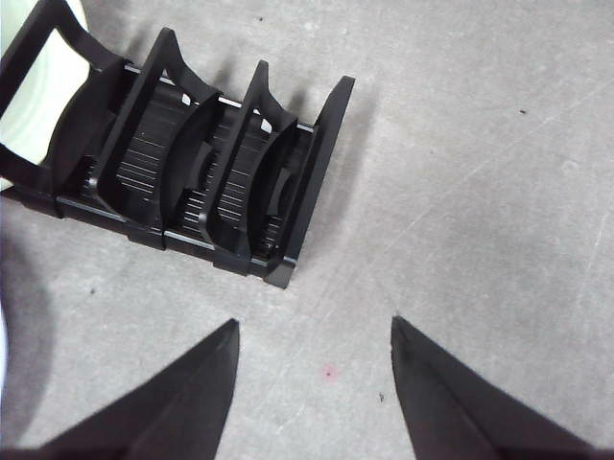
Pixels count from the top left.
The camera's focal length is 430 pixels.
Q1. Who's closer to the camera, pixel (x=416, y=249) or pixel (x=61, y=138)?
A1. Of the two, pixel (x=416, y=249) and pixel (x=61, y=138), the one nearest the camera is pixel (x=61, y=138).

Q2. Which is at less depth: pixel (x=319, y=348) or pixel (x=449, y=147)?
A2. Between pixel (x=319, y=348) and pixel (x=449, y=147), the lens is nearest to pixel (x=319, y=348).

Q3. How far away from the viewer does pixel (x=300, y=163) sit?
A3. Pixel (x=300, y=163) has a depth from the camera of 29.9 cm.

Q4. Distance of pixel (x=320, y=331) from the lens?
A4. The camera depth at pixel (x=320, y=331) is 28.6 cm.

Q5. Report the point-to-point distance between pixel (x=366, y=288) and pixel (x=416, y=249).
A5. As the crow flies, pixel (x=366, y=288) to pixel (x=416, y=249) is 4.7 cm.

Q6. Not the pixel distance, the real one: how far is pixel (x=300, y=163) from pixel (x=61, y=138)?
A6. The Euclidean distance from pixel (x=300, y=163) to pixel (x=61, y=138) measures 14.9 cm.

Q7. Estimate the distance between the camera and pixel (x=366, y=288).
A7. From the viewpoint of this photo, pixel (x=366, y=288) is 29.7 cm away.

